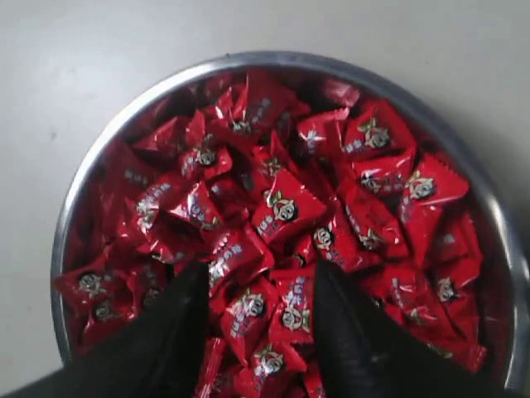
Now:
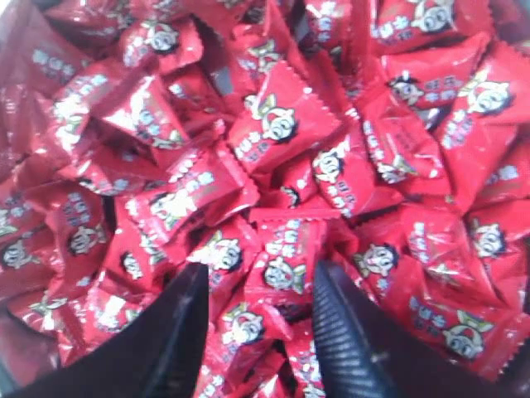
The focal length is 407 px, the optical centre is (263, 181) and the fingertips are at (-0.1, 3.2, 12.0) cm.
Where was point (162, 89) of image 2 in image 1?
[207, 189]
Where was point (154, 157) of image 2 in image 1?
[201, 236]
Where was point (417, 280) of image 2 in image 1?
[399, 322]
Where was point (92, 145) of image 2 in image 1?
[160, 229]
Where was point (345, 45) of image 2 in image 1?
[327, 156]
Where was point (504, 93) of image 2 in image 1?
[430, 185]
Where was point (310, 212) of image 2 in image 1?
[311, 271]
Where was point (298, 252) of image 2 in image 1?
[304, 300]
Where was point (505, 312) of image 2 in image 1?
[465, 345]
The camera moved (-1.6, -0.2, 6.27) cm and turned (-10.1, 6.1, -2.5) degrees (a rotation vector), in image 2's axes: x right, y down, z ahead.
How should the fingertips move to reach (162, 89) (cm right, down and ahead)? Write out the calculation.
Match in image 1: (207, 189)
Lens distortion: small
Corrected for the turn = (207, 189) rotated by (10.1, -6.1, 2.5) degrees = (162, 113)
Disparity in y = 113 - 89 = 24 px
Pixels from centre = 113 - 181 = -68 px
Depth = (focal length * move down - pixels from centre * move ahead) / disparity = (407 * (-0.2) - (-68) * 6.27) / 24 = (-81.4 - (-426.36)) / 24 = 344.96 / 24 = 14.4 cm
Right of the camera = (x - centre x) * depth / focal length = (162 - 263) * 14.4 / 407 = -3.6 cm
Down from the camera = (y - centre y) * depth / focal length = (89 - 181) * 14.4 / 407 = -3.3 cm
Offset = (right, down, depth) - fingertips = (-3.6, -3.3, 14.4) - (-0.1, 3.2, 12.0) = (-3.5, -6.5, 2.4) cm
Is that point where the fingertips would close? no
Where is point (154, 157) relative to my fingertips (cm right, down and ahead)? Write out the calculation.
Match in image 1: (201, 236)
Lens distortion: small
Corrected for the turn = (201, 236) rotated by (10.1, -6.1, 2.5) degrees = (156, 161)
Disparity in y = 161 - 157 = 4 px, too small to triangulate
Depth by eye ≈ 15.6 cm
Right of the camera = (x - centre x) * depth / focal length = (154 - 263) * 15.6 / 407 = -4.2 cm
Down from the camera = (y - centre y) * depth / focal length = (157 - 181) * 15.6 / 407 = -0.9 cm
Offset = (right, down, depth) - fingertips = (-4.2, -0.9, 15.6) - (-0.1, 3.2, 12.0) = (-4.1, -4.1, 3.6) cm
Is that point where the fingertips would close? no
